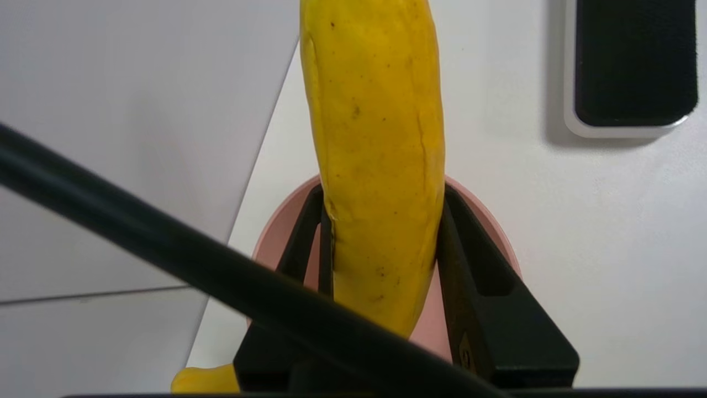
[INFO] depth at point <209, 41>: 0.25 m
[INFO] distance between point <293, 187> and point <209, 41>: 0.13 m
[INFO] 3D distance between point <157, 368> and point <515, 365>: 0.30 m
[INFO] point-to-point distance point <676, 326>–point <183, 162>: 0.33 m
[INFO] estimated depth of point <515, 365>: 0.07 m
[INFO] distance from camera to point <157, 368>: 0.28 m
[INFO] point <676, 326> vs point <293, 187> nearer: point <676, 326>
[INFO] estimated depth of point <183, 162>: 0.26 m
